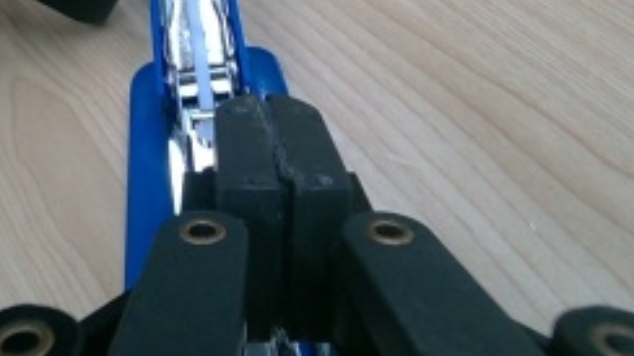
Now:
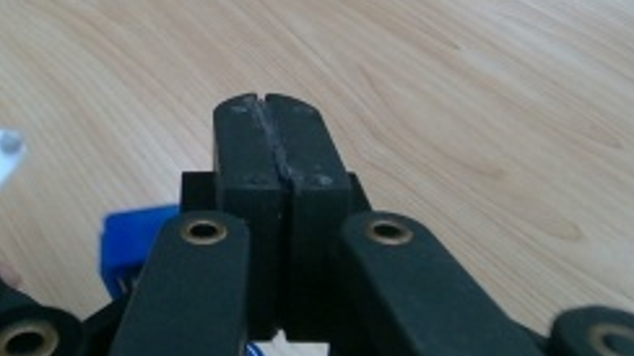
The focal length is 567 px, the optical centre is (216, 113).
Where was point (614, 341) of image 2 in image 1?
on the gripper
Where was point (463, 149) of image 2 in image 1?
out of view
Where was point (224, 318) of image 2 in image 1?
on the gripper
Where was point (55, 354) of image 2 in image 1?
on the gripper
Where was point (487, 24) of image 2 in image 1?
out of view
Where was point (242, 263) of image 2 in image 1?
on the gripper
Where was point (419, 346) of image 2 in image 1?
on the gripper
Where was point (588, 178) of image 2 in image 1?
out of view
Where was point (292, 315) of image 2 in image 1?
on the gripper
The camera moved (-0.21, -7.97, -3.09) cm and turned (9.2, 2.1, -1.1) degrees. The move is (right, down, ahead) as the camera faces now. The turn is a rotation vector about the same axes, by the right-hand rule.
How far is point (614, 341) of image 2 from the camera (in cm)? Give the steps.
In image 1: it moves with the camera, so can't triangulate
Depth by eye ≈ 5.5 cm
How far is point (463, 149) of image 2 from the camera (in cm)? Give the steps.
In image 1: out of view, so can't triangulate
Depth by eye ≈ 28.7 cm
